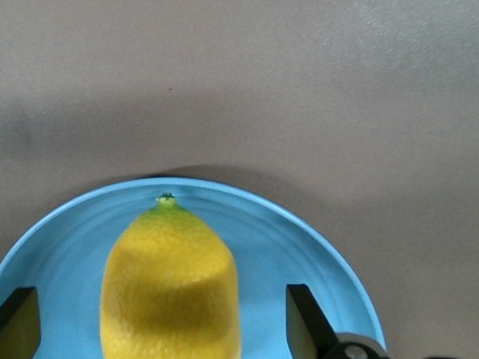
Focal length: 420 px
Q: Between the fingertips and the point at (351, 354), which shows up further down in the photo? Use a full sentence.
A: In the photo, the point at (351, 354) appears further down.
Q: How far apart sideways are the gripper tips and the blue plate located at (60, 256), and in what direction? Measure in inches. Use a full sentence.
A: Measured left/right from the fingertips, the blue plate located at (60, 256) sits 2.0 inches left.
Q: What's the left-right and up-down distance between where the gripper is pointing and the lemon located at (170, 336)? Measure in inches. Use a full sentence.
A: For the TCP to aim directly at the lemon, the required in-plane correction is 0.1 inches right and 0.4 inches down.
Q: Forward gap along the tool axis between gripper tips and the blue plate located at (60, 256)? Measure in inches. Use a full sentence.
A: Counting only the direction the gripper points, the blue plate located at (60, 256) is ahead of the jaw tips by 1.5 inches.
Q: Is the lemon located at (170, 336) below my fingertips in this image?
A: Yes.
